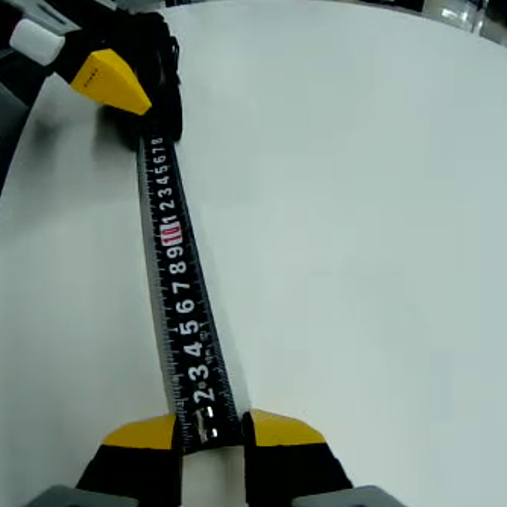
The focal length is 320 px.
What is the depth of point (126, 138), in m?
0.225
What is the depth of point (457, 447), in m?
0.107
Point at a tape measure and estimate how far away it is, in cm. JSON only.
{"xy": [192, 358], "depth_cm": 12.7}
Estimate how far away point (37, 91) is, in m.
0.299
